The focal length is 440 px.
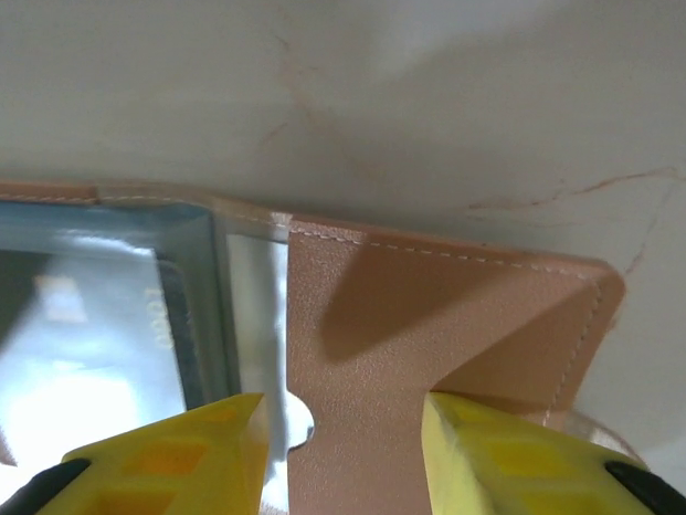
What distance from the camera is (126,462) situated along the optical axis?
0.064 meters

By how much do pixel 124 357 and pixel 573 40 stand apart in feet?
0.354

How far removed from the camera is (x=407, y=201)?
8.6cm

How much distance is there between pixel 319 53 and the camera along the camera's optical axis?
74mm

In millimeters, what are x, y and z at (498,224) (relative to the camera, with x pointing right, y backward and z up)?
(31, -87, 7)

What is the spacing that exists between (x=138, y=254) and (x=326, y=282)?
0.036m

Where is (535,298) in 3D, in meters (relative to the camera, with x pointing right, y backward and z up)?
(0.035, -0.080, -0.008)

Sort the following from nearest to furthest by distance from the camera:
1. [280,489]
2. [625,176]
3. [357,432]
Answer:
1. [625,176]
2. [357,432]
3. [280,489]

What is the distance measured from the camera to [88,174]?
9.0 centimetres

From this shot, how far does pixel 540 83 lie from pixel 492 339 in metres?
0.047

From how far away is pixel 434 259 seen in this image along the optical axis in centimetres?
8.1

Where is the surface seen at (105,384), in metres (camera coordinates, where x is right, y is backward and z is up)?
(-0.057, -0.103, -0.031)

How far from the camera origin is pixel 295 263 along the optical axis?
0.087 meters

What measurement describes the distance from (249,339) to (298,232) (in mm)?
33

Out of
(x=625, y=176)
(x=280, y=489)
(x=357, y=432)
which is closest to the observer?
(x=625, y=176)

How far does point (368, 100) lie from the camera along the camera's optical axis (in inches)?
3.05

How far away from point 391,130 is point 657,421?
0.327ft

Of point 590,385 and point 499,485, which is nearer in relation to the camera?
point 499,485

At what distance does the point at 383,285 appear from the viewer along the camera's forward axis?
0.279ft

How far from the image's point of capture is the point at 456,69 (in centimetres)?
7.4

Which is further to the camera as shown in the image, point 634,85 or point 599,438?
point 599,438

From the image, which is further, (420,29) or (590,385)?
(590,385)
